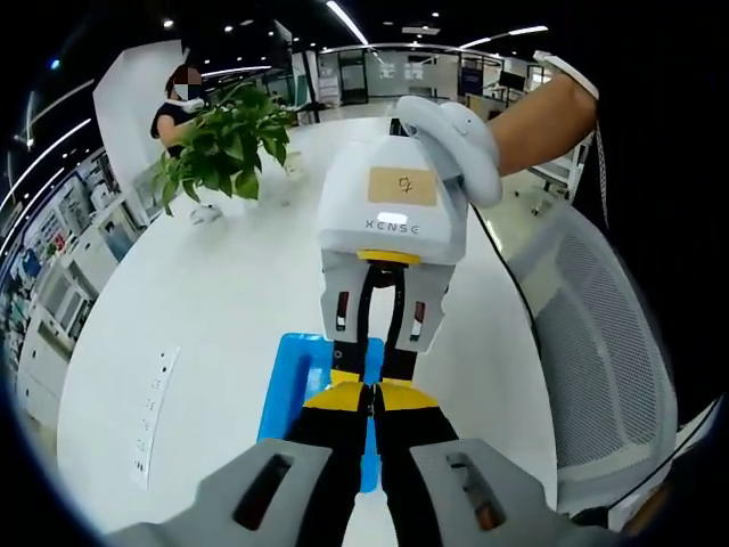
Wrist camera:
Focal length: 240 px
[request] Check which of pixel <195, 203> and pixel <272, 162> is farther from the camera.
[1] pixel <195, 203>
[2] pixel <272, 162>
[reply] 2
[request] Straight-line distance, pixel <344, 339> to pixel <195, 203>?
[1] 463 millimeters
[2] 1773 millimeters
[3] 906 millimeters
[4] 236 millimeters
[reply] 3
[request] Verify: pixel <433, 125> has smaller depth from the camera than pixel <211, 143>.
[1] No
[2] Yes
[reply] 2
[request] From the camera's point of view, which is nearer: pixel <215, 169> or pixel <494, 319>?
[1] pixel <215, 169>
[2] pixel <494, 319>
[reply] 2
